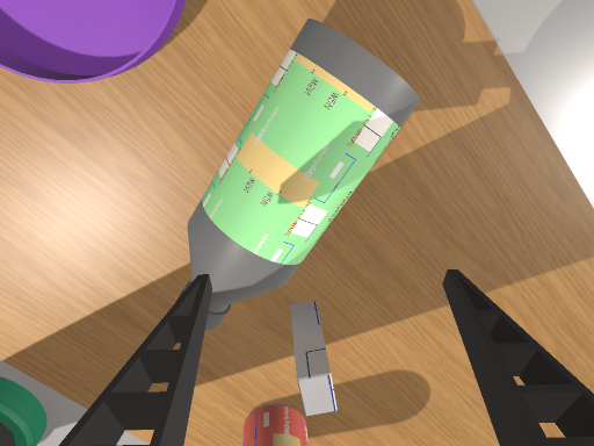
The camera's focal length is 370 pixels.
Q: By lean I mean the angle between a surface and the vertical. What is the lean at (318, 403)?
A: 90°
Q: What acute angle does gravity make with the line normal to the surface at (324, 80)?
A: 28°
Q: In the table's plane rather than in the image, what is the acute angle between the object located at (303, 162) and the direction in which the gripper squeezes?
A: 55°
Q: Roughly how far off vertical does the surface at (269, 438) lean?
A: 0°
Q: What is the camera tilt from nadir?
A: 24°
